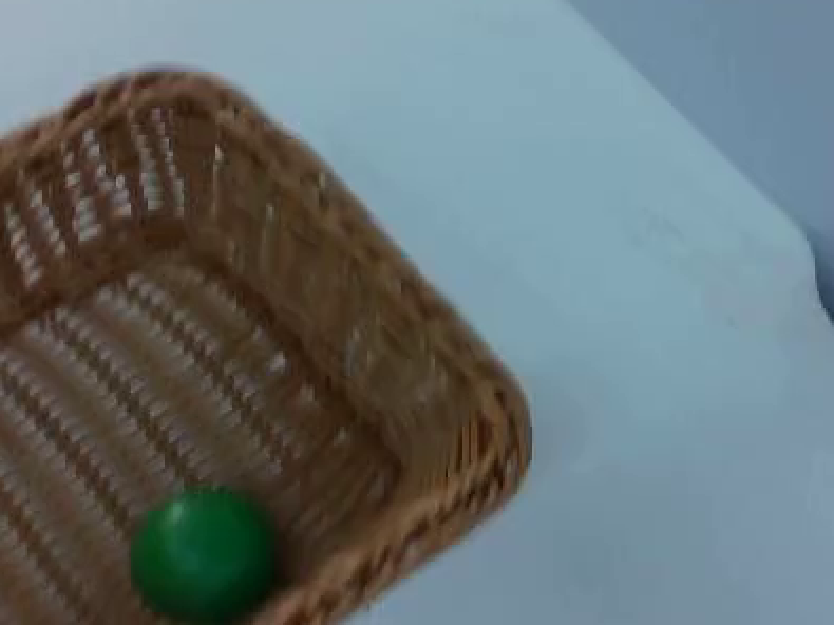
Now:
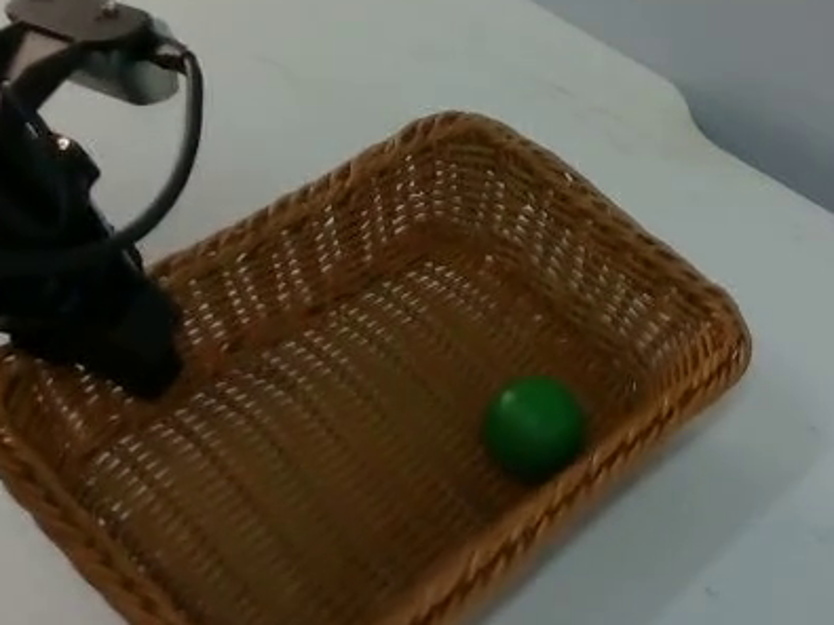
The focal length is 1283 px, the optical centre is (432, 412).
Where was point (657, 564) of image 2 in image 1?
out of view
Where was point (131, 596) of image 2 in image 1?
out of view
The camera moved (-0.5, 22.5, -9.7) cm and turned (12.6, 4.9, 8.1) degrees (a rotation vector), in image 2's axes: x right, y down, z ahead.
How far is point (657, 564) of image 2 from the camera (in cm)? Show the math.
In image 1: out of view, so can't triangulate
Estimated depth ≈ 56.3 cm
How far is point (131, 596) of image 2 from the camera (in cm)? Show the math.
In image 1: out of view, so can't triangulate
Estimated depth ≈ 46.1 cm
